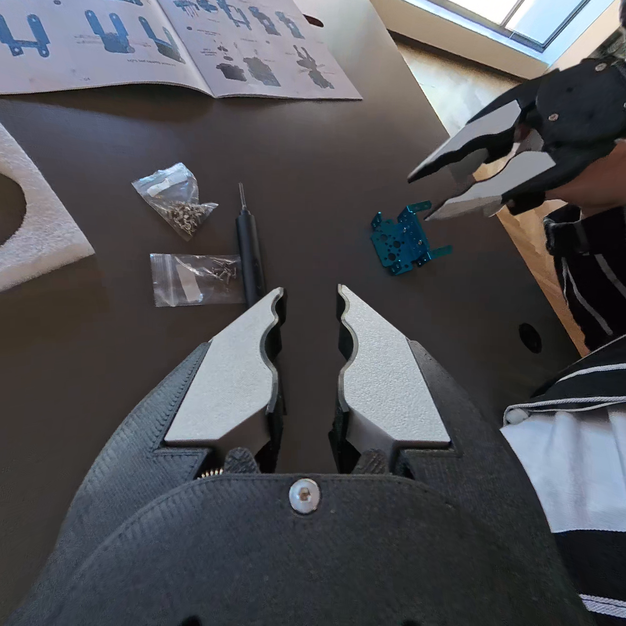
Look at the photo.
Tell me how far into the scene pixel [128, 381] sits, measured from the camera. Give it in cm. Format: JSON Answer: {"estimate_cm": 15.5}
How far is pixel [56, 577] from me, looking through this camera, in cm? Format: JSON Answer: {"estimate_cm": 4.4}
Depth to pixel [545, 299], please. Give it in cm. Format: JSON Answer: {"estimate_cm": 34.2}
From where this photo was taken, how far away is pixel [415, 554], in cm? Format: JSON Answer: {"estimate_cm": 4.3}
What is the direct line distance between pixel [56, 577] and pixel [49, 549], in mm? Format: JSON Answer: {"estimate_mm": 128}
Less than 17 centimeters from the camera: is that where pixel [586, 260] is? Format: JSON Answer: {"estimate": false}
